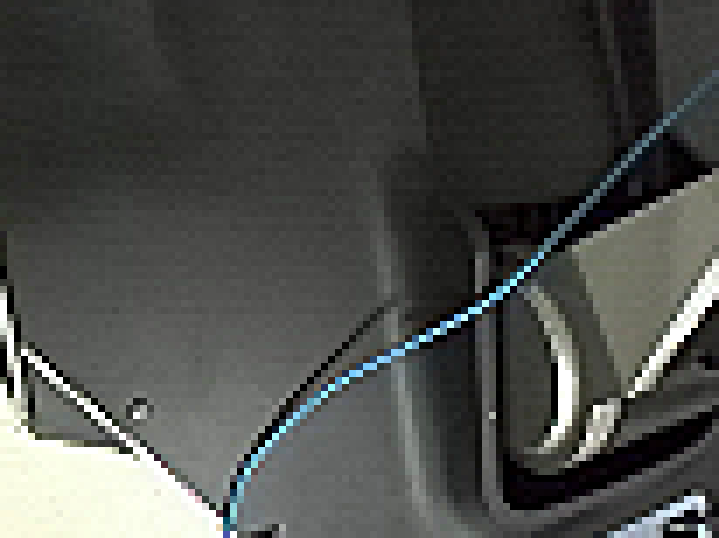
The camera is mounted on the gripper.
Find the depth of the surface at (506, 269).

325 mm

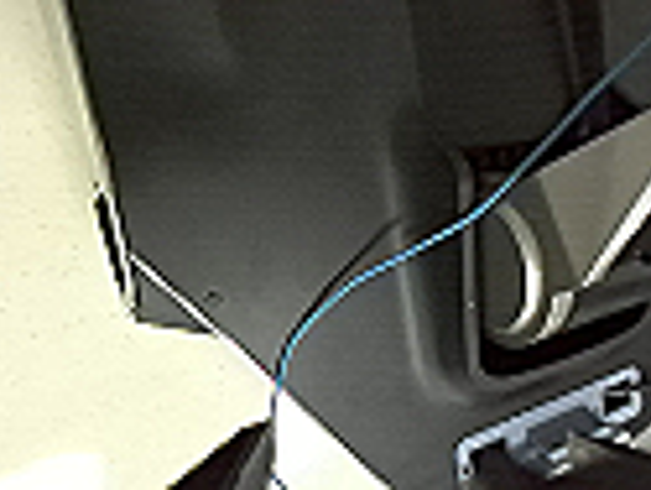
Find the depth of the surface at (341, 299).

338 mm

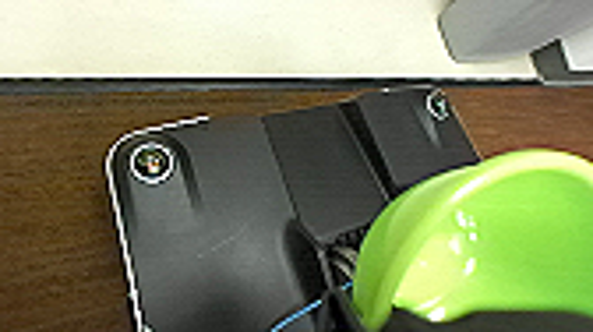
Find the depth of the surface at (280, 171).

487 mm

